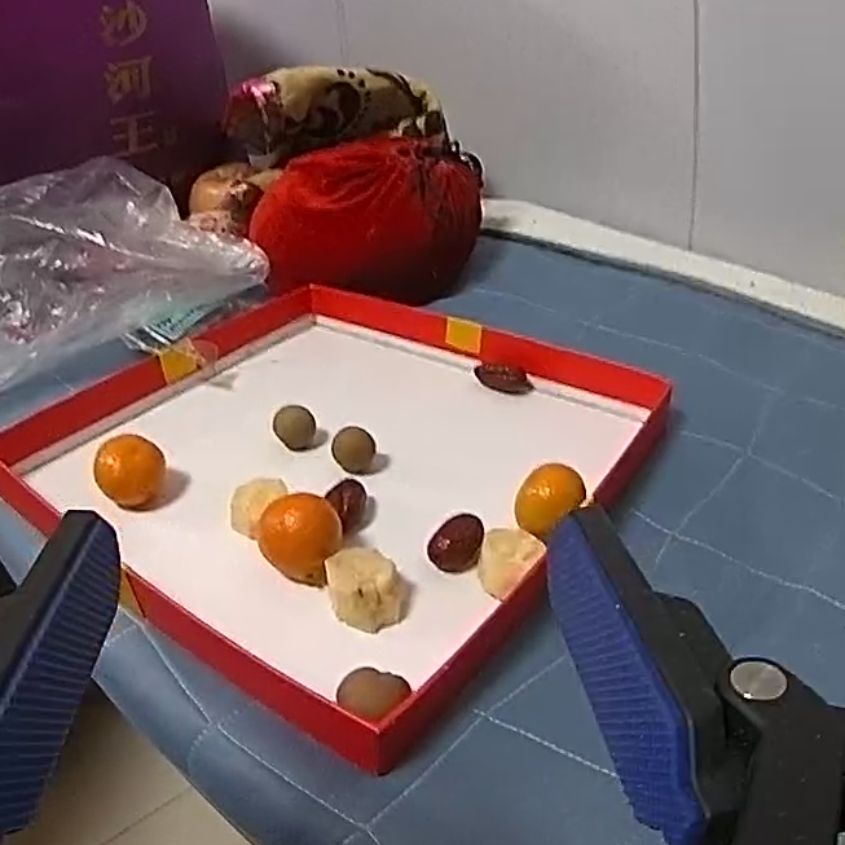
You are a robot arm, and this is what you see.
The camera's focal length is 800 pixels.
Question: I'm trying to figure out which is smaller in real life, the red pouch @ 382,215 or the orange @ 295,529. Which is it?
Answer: The orange.

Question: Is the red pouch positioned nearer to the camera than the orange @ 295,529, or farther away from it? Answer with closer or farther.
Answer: Farther.

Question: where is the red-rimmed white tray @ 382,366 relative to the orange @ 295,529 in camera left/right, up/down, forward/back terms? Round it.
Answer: Right 4 centimetres, up 5 centimetres, forward 17 centimetres.

